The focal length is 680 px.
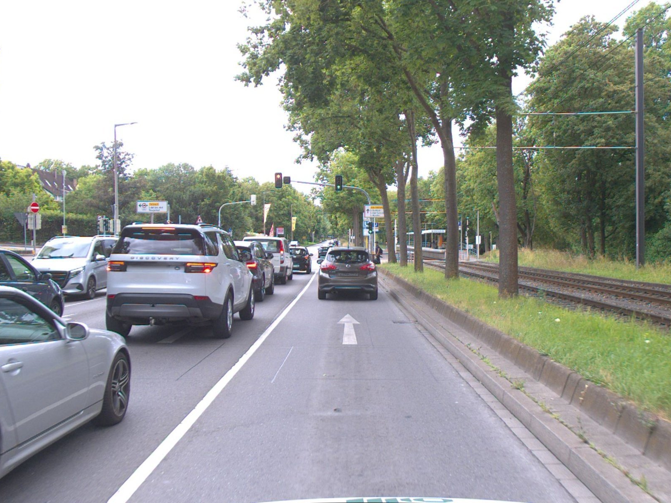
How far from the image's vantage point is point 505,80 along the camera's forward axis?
12608 millimetres

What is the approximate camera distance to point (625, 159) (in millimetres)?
39794

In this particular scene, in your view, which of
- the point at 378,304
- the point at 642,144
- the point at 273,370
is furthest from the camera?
the point at 642,144

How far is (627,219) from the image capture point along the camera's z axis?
36969 millimetres

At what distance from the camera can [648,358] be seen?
5.48 meters

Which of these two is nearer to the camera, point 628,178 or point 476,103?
point 476,103

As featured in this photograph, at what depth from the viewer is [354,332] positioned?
484 inches

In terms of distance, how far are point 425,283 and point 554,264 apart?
2429cm

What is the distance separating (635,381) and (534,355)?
2.45 meters

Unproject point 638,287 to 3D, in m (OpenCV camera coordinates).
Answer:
(11.02, 1.24, 24.15)

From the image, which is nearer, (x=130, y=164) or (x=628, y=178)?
(x=628, y=178)

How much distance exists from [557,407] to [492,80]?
320 inches

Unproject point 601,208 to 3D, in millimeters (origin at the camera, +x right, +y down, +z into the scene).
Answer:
(16332, -2540, 40924)

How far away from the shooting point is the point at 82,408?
5149mm

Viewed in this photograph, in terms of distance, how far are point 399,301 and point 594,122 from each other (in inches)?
882

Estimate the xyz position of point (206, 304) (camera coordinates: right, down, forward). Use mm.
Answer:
(-2022, 798, 10740)

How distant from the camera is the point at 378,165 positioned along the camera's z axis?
1503 inches

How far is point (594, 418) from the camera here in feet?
17.6

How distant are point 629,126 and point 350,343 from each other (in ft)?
100.0

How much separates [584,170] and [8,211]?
216 feet

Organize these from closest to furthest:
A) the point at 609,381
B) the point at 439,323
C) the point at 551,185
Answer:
the point at 609,381
the point at 439,323
the point at 551,185

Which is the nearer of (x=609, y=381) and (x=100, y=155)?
(x=609, y=381)

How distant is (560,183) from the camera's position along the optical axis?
42779 millimetres
